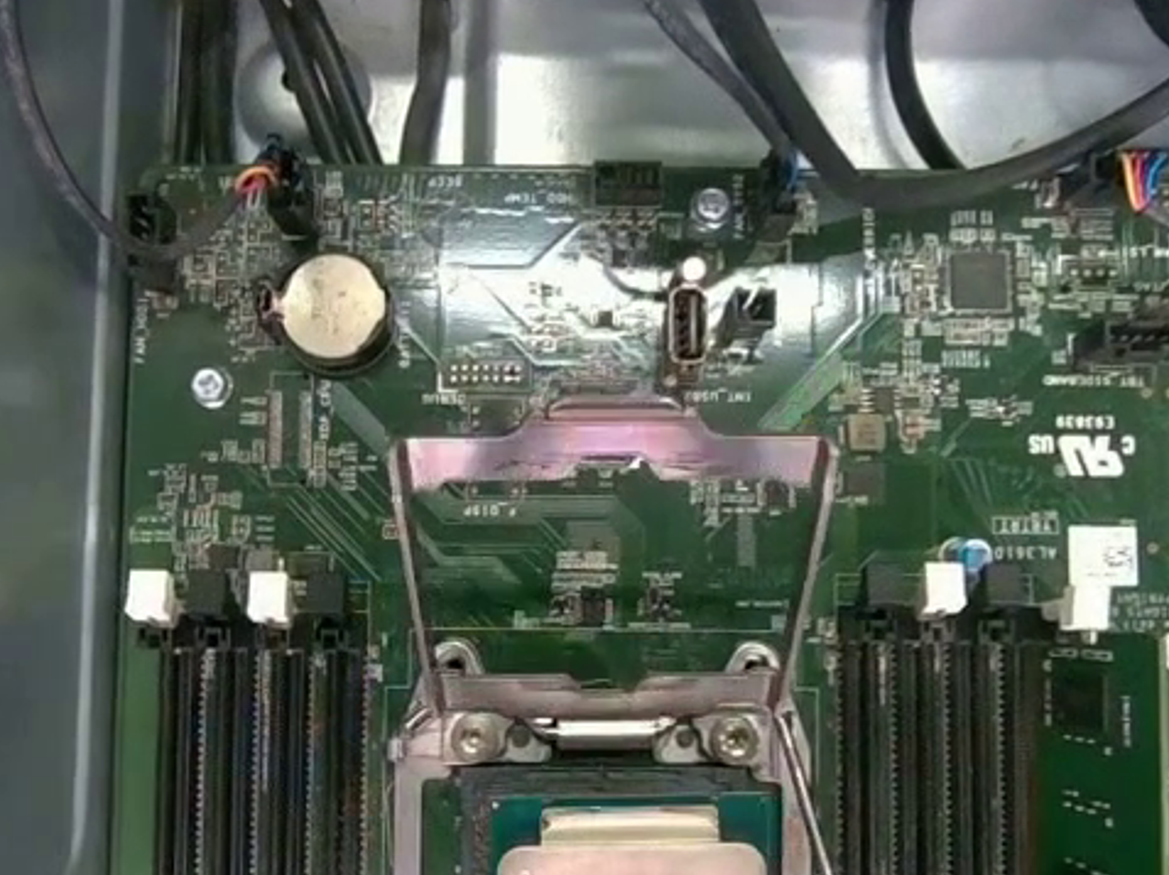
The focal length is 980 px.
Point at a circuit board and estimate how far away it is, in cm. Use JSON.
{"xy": [1084, 780], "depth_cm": 16.1}
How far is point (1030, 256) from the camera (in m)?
0.19
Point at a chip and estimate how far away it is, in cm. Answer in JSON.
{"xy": [976, 273], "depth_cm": 18.6}
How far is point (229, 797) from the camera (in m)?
0.18
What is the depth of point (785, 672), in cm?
18.0
